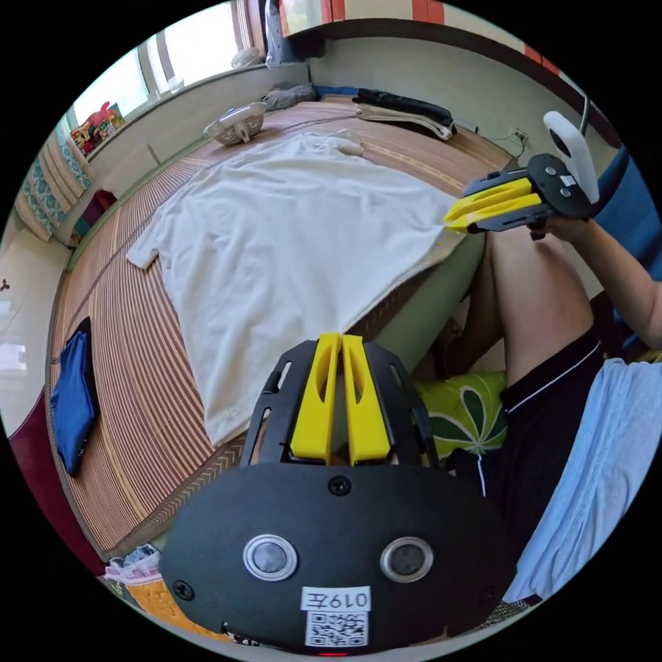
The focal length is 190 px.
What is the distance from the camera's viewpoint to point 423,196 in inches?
13.55

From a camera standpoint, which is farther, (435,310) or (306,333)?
(435,310)

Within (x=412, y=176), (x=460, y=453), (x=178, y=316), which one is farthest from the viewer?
(x=412, y=176)

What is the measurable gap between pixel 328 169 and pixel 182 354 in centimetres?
50.9

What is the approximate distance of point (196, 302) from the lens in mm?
260

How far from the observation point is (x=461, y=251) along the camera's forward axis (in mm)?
338

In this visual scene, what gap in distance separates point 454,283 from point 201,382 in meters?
0.466

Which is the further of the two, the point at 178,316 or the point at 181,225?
the point at 181,225

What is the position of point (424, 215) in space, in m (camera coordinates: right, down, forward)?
(0.183, -0.246, 0.327)

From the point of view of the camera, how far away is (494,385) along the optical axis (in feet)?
1.188

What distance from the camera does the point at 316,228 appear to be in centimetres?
31.4

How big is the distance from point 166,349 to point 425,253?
47.7 centimetres

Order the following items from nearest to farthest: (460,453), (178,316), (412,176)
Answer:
(178,316) → (460,453) → (412,176)

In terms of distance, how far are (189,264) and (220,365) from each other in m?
0.206

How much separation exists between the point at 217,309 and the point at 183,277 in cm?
10.8

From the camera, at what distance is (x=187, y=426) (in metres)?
0.222

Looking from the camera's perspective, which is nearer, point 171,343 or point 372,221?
point 171,343

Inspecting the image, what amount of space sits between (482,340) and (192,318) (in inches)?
28.27

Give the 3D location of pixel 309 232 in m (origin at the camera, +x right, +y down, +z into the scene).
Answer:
(-0.044, -0.183, 0.311)

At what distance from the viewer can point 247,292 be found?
0.895 ft

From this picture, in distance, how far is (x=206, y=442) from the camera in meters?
0.217

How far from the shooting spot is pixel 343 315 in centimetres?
26.9

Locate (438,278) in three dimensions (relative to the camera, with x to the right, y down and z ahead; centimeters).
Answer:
(18.5, -10.4, 31.1)
